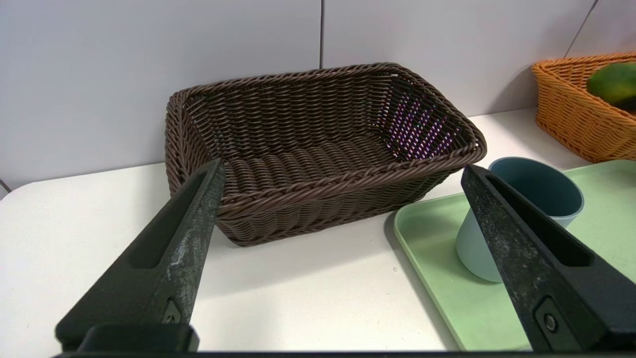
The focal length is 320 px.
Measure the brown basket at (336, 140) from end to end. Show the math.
Actual size ≈ 29.3 cm
Endpoints: (168, 176), (465, 118)
Apparent size = sqrt((465 - 168)^2 + (176 - 118)^2) = 303 px
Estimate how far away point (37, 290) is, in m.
0.296
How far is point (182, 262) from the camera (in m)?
0.082
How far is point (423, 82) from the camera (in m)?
0.386
